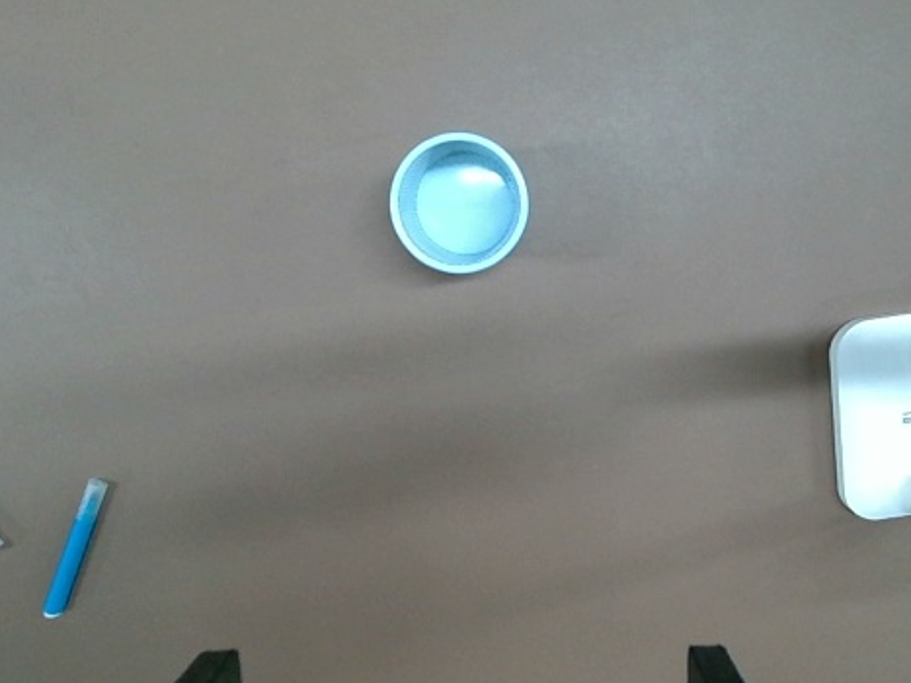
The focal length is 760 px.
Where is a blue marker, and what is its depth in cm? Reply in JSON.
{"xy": [75, 547], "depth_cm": 63.3}
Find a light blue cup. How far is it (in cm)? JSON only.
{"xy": [461, 205], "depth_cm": 58.0}
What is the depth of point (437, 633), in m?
0.66
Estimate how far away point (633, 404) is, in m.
0.62
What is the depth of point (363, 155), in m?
0.58
